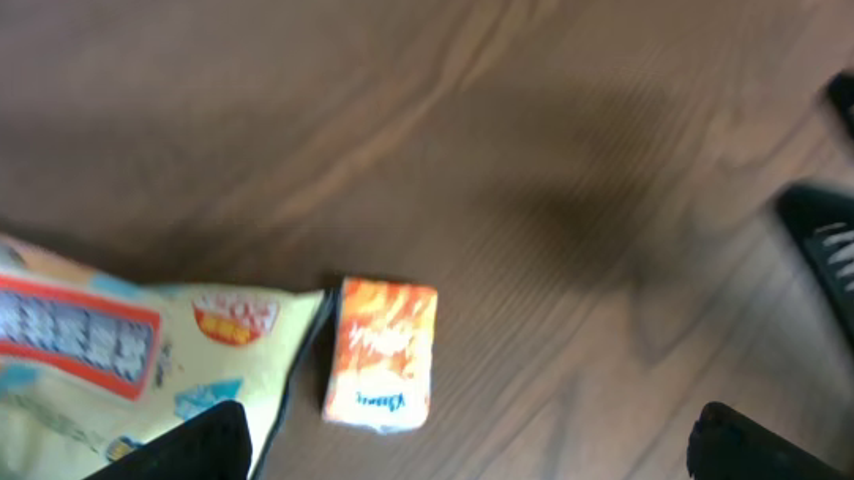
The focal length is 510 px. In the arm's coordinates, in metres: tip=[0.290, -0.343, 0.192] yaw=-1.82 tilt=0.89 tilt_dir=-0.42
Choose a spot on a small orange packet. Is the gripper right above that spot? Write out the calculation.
Small orange packet: pixel (379, 378)
Where the gripper would land: (384, 458)
Gap right in the picture ≈ -0.007 m
Gap up in the picture ≈ 0.037 m
Picture right, in the arm's axes = (cos(yaw), sin(yaw)) = (cos(-1.82), sin(-1.82)) = (-0.247, -0.969)
Picture up, in the arm's axes = (-sin(yaw), cos(yaw)) = (0.969, -0.247)
Move = gap right * picture right + gap up * picture up = -0.007 * (-0.247, -0.969) + 0.037 * (0.969, -0.247) = (0.038, -0.002) m
Target = tip + move = (0.290, -0.343) + (0.038, -0.002) = (0.328, -0.345) m
Length of the move = sqrt(0.038^2 + (-0.002)^2) = 0.038 m
Lined up (within 0.02 m)? 0.038 >= 0.02, so no
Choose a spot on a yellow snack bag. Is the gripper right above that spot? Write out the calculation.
Yellow snack bag: pixel (100, 359)
Where the gripper would land: (384, 458)
Gap right in the picture ≈ -0.132 m
Gap up in the picture ≈ 0.037 m
Picture right, in the arm's axes = (cos(yaw), sin(yaw)) = (cos(-1.82), sin(-1.82)) = (-0.247, -0.969)
Picture up, in the arm's axes = (-sin(yaw), cos(yaw)) = (0.969, -0.247)
Move = gap right * picture right + gap up * picture up = -0.132 * (-0.247, -0.969) + 0.037 * (0.969, -0.247) = (0.068, 0.119) m
Target = tip + move = (0.290, -0.343) + (0.068, 0.119) = (0.358, -0.224) m
Length of the move = sqrt(0.068^2 + 0.119^2) = 0.137 m
Lined up (within 0.02 m)? 0.137 >= 0.02, so no
